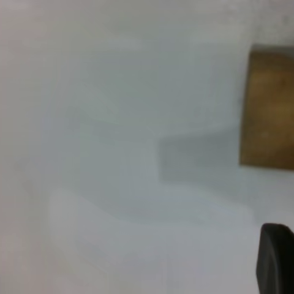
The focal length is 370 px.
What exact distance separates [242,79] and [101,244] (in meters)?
0.11

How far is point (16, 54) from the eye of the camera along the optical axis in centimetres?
15.8

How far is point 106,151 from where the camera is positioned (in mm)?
169

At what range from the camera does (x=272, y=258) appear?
10.1 centimetres

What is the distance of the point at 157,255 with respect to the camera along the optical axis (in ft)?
0.62

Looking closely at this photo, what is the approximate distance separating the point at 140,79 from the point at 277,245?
0.08 meters

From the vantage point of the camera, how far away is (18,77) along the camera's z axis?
0.532 ft

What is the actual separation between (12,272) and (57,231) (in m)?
0.05

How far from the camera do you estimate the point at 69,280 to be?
212mm

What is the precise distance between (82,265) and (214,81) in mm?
125

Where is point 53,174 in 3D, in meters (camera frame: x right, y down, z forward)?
(-0.045, 0.014, 0.182)

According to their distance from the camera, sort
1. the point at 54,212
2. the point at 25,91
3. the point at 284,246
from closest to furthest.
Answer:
the point at 284,246 → the point at 25,91 → the point at 54,212

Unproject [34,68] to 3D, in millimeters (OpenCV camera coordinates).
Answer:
(-47, -33, 159)

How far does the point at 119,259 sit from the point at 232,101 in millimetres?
104

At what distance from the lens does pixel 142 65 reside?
147 millimetres

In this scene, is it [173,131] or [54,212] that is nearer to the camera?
[173,131]

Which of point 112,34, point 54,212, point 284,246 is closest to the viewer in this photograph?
point 284,246

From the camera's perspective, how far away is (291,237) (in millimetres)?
110

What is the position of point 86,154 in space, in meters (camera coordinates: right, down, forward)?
(-0.028, 0.004, 0.172)

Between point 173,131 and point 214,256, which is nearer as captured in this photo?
point 173,131

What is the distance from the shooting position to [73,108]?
0.535 feet

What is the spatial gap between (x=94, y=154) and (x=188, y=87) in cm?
5.4

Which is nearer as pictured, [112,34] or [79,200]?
[112,34]
